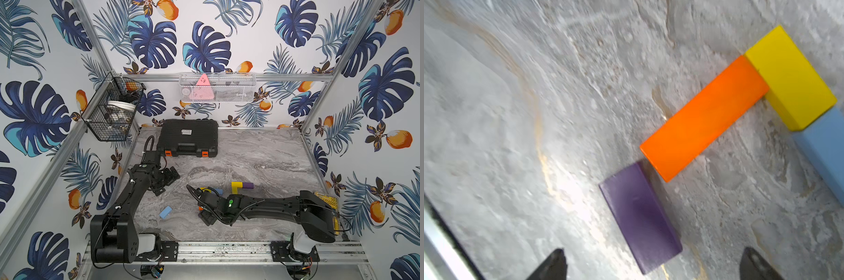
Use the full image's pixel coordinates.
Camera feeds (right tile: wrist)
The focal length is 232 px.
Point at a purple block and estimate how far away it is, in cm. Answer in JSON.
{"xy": [639, 214], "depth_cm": 14.7}
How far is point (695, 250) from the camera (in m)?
0.160
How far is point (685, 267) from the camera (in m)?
0.159
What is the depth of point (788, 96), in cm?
15.1
